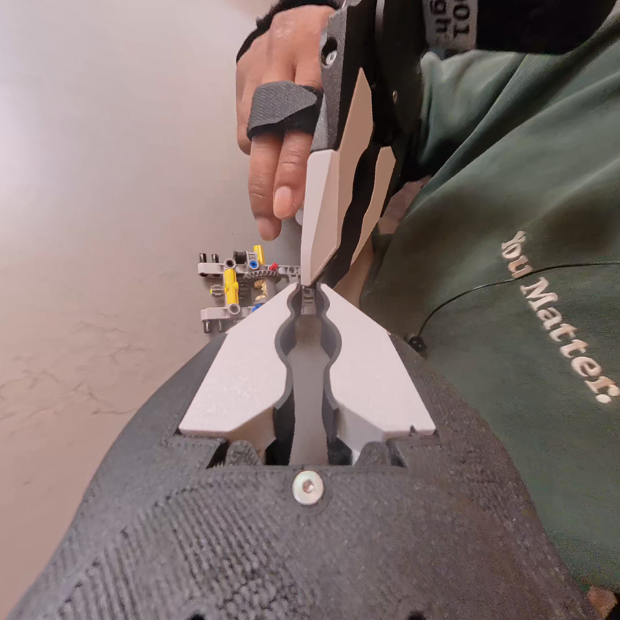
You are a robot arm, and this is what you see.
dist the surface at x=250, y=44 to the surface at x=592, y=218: 25.0cm
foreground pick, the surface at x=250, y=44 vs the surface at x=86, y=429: The surface at x=86, y=429
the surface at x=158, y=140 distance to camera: 20.0cm
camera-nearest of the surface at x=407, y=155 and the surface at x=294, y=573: The surface at x=294, y=573
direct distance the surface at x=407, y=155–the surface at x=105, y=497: 42.1cm
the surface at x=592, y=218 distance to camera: 17.8cm
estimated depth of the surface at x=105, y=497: 5.2cm
